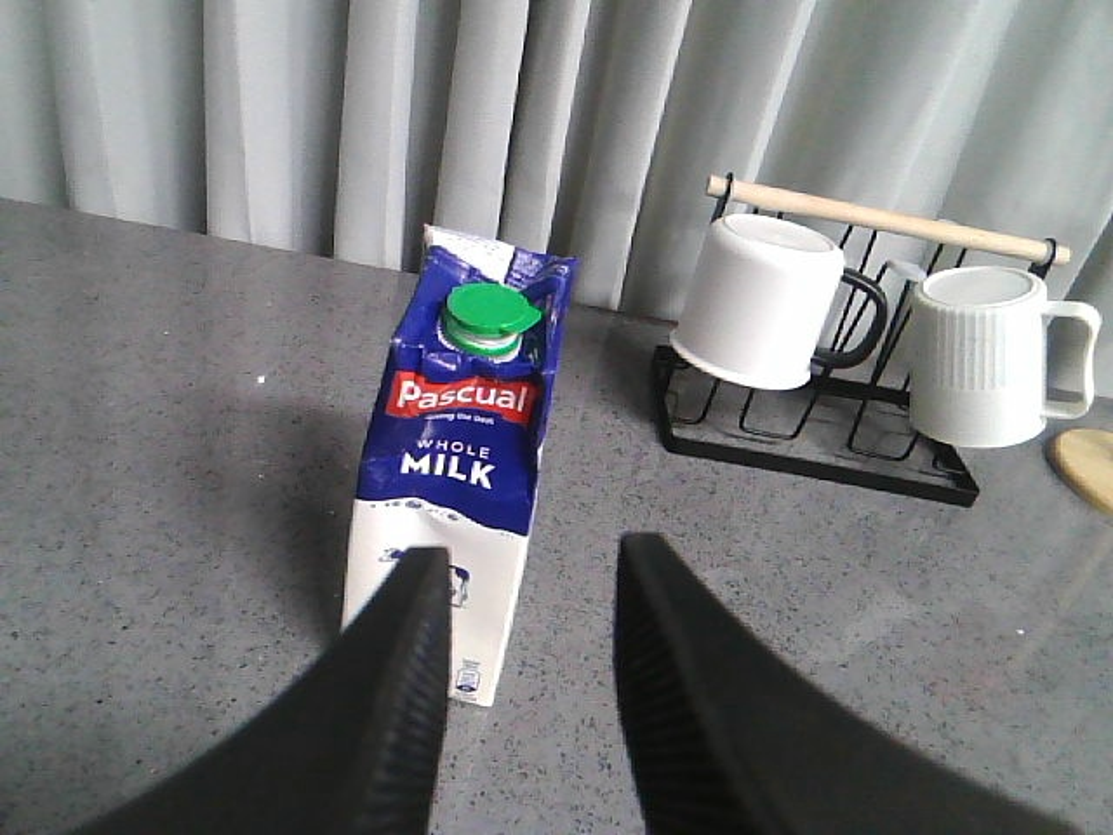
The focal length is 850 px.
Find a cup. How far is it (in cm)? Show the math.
Location: (767, 279)
Edge pixels: (757, 386), (813, 231)
Apparent size = sqrt((813 - 757)**2 + (386 - 231)**2) = 165 px
True size ~ 10.6 cm
Depth = focal length * true size / apparent size = 850 * 10.6 / 165 = 54.6 cm
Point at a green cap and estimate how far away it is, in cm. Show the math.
Location: (489, 317)
Edge pixels: (447, 305), (523, 330)
Apparent size = sqrt((523 - 447)**2 + (330 - 305)**2) = 80 px
True size ~ 3.0 cm
Depth = focal length * true size / apparent size = 850 * 3.0 / 80 = 31.9 cm
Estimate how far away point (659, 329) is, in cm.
76.0
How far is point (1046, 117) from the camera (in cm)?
68.6
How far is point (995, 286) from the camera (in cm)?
54.6
